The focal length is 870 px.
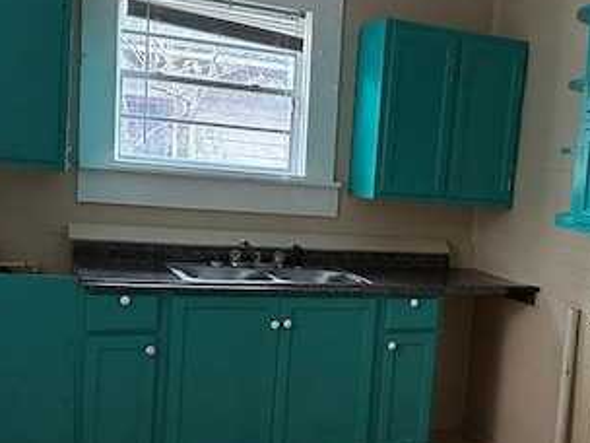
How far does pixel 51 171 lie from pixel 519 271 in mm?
2180

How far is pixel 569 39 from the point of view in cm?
388

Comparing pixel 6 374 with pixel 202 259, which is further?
pixel 202 259

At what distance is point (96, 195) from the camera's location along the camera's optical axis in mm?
3969

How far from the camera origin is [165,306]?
352 centimetres

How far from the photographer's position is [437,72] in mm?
4085

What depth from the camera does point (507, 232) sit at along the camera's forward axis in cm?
431

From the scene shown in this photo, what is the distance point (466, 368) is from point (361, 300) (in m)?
1.20

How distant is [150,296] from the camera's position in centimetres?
349

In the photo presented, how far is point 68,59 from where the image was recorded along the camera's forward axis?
3.65m

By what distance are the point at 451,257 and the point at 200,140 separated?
1.43 m

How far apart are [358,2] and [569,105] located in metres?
1.15

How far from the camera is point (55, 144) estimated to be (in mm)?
3609

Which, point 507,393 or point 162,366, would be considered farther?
point 507,393

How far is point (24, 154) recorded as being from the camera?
11.7 ft

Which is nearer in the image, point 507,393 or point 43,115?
point 43,115

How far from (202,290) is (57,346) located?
577 mm

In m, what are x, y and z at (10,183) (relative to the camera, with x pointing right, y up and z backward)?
(-1.17, 0.15, -3.86)

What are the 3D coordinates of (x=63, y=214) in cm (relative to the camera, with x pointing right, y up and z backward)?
(-99, 2, -394)

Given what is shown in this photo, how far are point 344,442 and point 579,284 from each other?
1.26 meters

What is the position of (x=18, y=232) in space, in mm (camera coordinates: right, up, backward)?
(-1156, -53, -3888)
